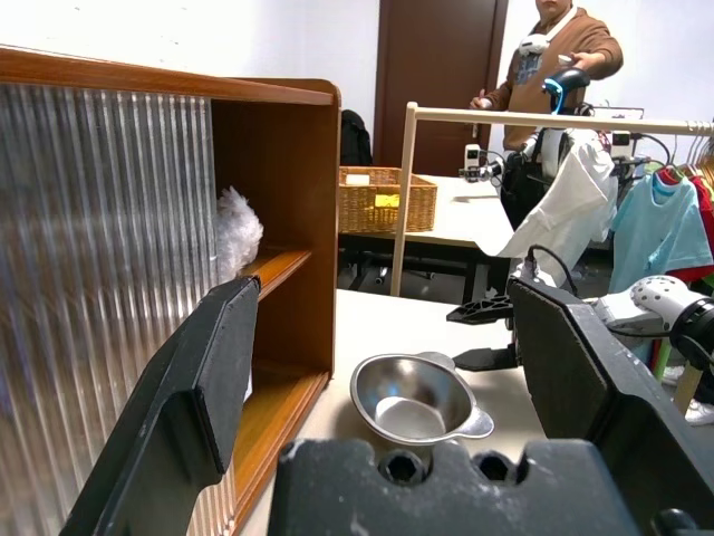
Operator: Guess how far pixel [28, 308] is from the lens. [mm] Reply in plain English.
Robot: Approximately 147 mm.
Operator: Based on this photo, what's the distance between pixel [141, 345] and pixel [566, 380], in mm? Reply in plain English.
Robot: They're about 181 mm apart.
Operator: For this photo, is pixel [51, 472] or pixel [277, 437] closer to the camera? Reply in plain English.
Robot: The nearer one is pixel [51, 472].
